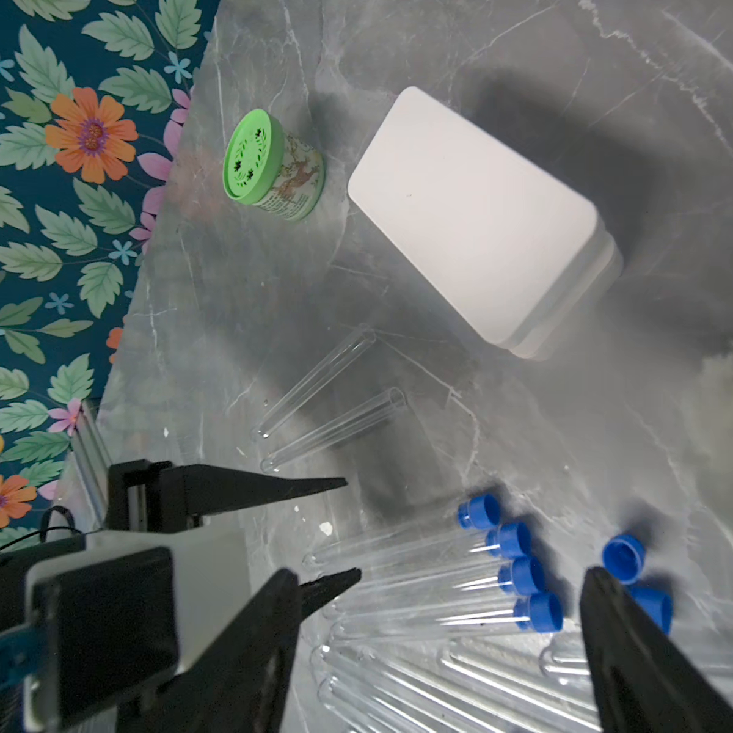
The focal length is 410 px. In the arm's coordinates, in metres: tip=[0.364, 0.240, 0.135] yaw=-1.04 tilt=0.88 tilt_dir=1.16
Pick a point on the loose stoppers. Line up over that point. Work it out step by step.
Loose stoppers: at (623, 557)
Going straight down, the gripper lands at: (583, 522)
Gap right in the image ≈ 0.018 m
Gap up in the image ≈ -0.011 m
Image right, in the arm's axes = (cos(yaw), sin(yaw)) = (cos(-1.04), sin(-1.04)) = (0.506, -0.862)
Image up, in the arm's axes = (-sin(yaw), cos(yaw)) = (0.862, 0.506)
Move = gap right × image right + gap up × image up = 0.018 × (0.506, -0.862) + (-0.011) × (0.862, 0.506) = (0.000, -0.021) m
Target = tip + move = (0.364, 0.240) + (0.000, -0.021) = (0.364, 0.219) m
Length of the move = √(0.000² + (-0.021)²) = 0.021 m
Lined up to begin with (within 0.02 m)? 0.021 ≥ 0.02, so no
